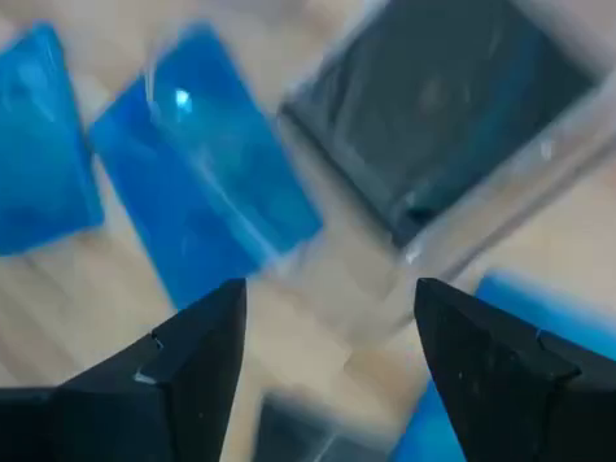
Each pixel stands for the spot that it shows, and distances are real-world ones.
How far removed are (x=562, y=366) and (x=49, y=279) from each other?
0.433m

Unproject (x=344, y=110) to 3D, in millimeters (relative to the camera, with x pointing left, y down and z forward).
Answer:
(-23, -76, 267)

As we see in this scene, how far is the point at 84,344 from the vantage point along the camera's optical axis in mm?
383

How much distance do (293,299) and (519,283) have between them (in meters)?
0.143

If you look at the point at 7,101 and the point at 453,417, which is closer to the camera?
the point at 453,417

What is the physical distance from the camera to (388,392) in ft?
0.916

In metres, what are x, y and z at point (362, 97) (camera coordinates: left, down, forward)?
(-0.034, -0.082, 0.262)

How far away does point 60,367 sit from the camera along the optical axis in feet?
1.309

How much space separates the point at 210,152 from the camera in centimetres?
30.4

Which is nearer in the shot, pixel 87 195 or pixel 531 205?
pixel 531 205

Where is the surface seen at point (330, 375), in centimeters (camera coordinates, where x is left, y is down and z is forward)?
(-1.5, 10.1, 29.3)

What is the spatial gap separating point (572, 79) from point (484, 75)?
43 millimetres

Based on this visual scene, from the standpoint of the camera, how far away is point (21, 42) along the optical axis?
1.168 feet

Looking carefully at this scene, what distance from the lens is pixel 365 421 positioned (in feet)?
0.943

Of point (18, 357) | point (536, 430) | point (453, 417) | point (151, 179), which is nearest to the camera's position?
point (536, 430)

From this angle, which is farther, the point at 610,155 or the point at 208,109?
the point at 208,109

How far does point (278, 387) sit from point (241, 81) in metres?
0.222

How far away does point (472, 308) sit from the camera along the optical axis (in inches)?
3.31

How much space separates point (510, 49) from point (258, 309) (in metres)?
0.228

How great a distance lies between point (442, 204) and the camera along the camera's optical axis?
9.88 inches

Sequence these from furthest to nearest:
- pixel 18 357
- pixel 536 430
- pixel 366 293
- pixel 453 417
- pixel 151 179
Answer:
pixel 18 357, pixel 151 179, pixel 366 293, pixel 453 417, pixel 536 430

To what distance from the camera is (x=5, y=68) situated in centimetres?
36.7

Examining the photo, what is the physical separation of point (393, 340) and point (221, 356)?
0.690 ft
